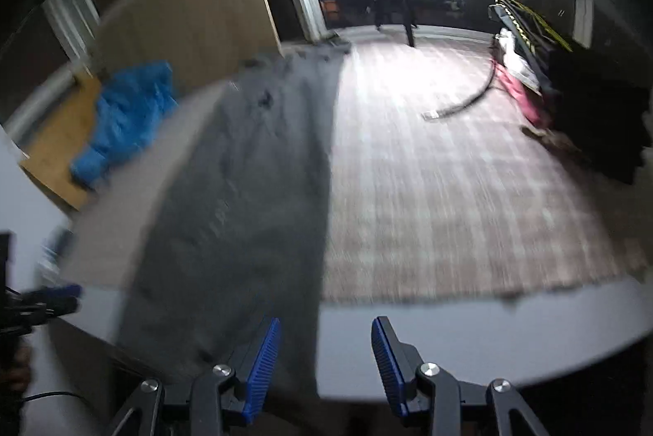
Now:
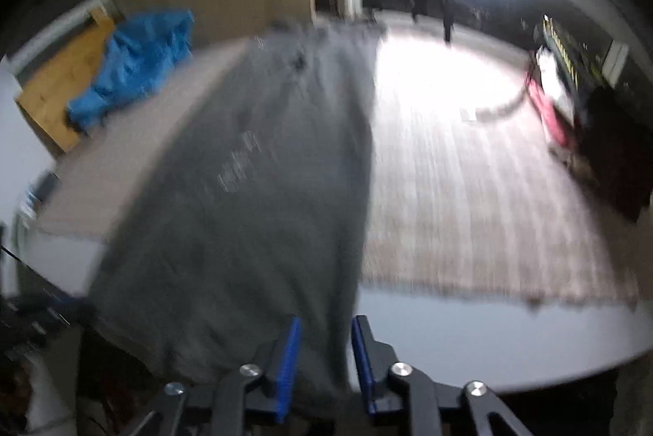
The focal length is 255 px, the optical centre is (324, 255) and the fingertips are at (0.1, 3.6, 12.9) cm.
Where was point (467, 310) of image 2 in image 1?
[433, 315]
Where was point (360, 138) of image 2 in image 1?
[318, 169]
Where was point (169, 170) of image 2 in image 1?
[166, 220]
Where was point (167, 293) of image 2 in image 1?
[172, 330]
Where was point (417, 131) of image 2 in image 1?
[377, 147]
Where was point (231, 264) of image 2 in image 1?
[215, 302]
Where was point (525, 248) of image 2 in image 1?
[496, 243]
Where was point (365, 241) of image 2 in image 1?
[325, 266]
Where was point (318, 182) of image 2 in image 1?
[286, 218]
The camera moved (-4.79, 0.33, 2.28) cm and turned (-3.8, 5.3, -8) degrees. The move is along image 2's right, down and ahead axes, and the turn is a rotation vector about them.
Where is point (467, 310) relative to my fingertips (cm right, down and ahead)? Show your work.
Same point in image 1: (433, 315)
Lens distortion: too large to triangulate
Estimated depth ~ 16.2 cm
Right of the camera ~ 10.6 cm
Down from the camera ~ 4.0 cm
Offset = (right, down, depth) - fingertips = (10.6, 4.0, 16.2) - (0.1, 3.6, 12.9) = (10.5, 0.4, 3.3) cm
Between the fingers? no
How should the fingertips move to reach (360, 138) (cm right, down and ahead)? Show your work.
Same point in image 1: (318, 169)
Lens distortion: small
With the camera's turn undone = (318, 169) rotated by (3.8, -5.3, 8) degrees = (308, 148)
Disparity in x = 308 - 360 = -52 px
Pixels from centre = 308 - 324 = -16 px
Depth = (focal length * move right - pixels from centre * move ahead) / disparity = (255 * (-4.79) - (-16) * 2.28) / (-52) = (-1221.45 - (-36.48)) / (-52) = -1184.97 / (-52) = 22.8 cm
Right of the camera ~ 3.5 cm
Down from the camera ~ -11.5 cm
Offset = (right, down, depth) - fingertips = (3.5, -11.5, 22.8) - (0.1, 3.6, 12.9) = (3.4, -15.1, 9.9) cm
Between the fingers? no
